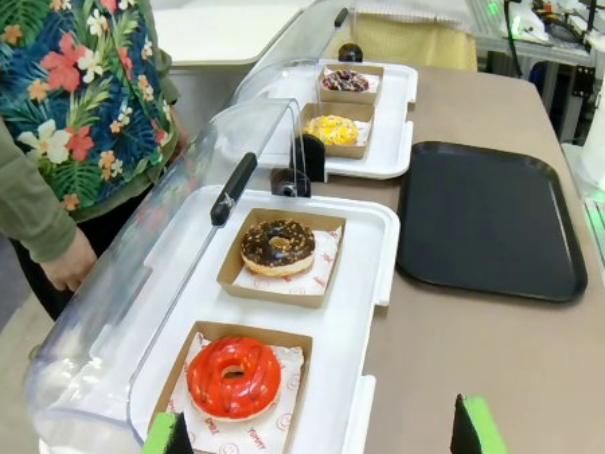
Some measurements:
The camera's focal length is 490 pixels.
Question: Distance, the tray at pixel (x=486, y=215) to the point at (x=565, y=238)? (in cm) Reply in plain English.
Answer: Straight-line distance, the tray at pixel (x=486, y=215) to the point at (x=565, y=238): 12.4 cm.

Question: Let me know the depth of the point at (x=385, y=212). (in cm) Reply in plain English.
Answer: The distance between the camera and the point at (x=385, y=212) comes out to 65.4 cm.

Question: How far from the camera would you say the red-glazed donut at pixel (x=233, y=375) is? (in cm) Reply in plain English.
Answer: The scene depth at the red-glazed donut at pixel (x=233, y=375) is 45.7 cm.

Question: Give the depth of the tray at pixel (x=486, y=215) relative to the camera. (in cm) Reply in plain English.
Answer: In this image, the depth of the tray at pixel (x=486, y=215) is roughly 68.1 cm.

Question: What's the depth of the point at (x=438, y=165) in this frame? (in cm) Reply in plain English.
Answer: From the viewpoint of this photo, the point at (x=438, y=165) is 78.2 cm away.

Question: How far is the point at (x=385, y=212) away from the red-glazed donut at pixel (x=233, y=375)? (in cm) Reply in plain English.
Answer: The distance from the point at (x=385, y=212) to the red-glazed donut at pixel (x=233, y=375) is 31.3 cm.

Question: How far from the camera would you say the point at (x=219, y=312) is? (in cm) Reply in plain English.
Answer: The point at (x=219, y=312) has a depth from the camera of 55.2 cm.

